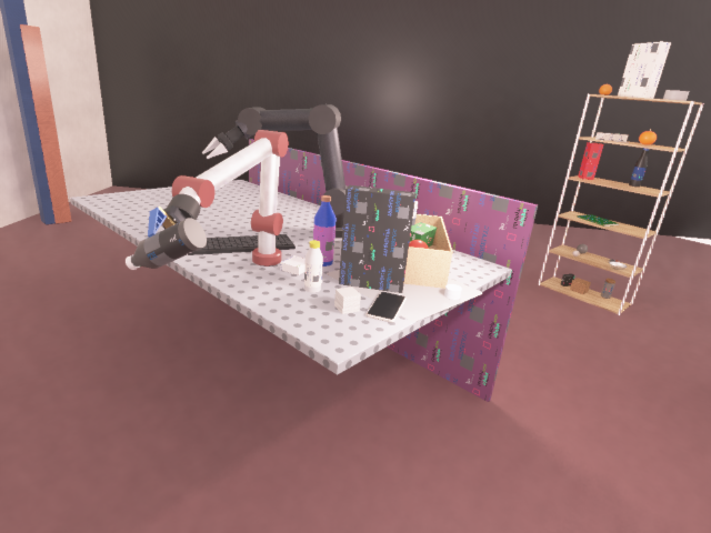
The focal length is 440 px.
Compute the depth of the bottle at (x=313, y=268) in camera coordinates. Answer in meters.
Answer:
1.23 meters
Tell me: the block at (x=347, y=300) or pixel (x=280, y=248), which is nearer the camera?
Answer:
the block at (x=347, y=300)
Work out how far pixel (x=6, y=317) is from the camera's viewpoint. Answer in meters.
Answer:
2.13 meters
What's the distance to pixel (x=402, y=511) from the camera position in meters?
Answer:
1.32 meters
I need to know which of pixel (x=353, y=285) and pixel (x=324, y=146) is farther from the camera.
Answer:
pixel (x=324, y=146)
